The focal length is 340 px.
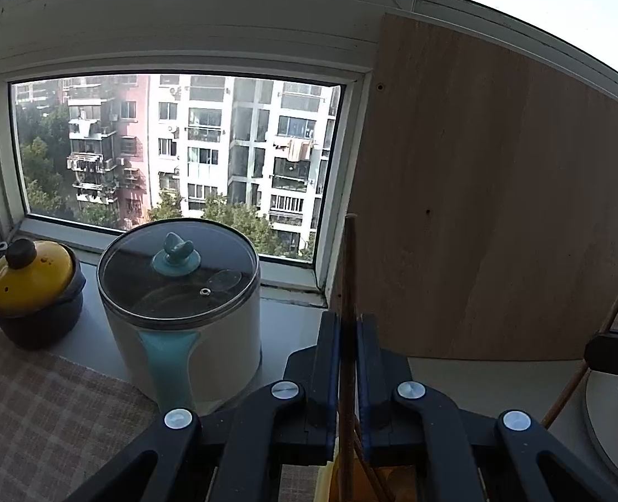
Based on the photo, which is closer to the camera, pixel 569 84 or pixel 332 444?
pixel 332 444

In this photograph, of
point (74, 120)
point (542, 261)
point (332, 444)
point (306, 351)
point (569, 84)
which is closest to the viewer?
point (332, 444)

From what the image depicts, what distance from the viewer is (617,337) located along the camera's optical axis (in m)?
0.11

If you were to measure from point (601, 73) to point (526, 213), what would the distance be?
0.29 metres

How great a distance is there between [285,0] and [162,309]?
13.12 inches

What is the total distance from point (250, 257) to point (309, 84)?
0.775 ft

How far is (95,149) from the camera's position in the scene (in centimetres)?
48.1

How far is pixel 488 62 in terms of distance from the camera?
288 millimetres

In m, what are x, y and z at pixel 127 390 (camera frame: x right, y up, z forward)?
(-0.216, -0.164, 0.339)

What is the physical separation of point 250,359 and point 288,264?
0.738ft

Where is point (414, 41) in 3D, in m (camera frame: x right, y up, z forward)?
(0.103, 0.214, 0.291)

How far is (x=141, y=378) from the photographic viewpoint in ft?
1.01

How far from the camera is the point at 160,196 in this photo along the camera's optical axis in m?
0.52

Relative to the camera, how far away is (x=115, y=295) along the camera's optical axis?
27.0 centimetres

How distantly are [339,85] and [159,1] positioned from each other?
25.9 centimetres

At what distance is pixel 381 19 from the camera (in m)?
0.30

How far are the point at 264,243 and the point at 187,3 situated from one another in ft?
1.23

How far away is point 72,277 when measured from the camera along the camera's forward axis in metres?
0.38

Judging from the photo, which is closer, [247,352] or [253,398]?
[253,398]

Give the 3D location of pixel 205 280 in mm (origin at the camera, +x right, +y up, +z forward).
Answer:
(-96, -27, 305)

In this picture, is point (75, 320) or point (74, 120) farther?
point (74, 120)

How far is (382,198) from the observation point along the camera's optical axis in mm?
362

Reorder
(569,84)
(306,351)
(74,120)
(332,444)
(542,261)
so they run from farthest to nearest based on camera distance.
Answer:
1. (74,120)
2. (542,261)
3. (569,84)
4. (306,351)
5. (332,444)
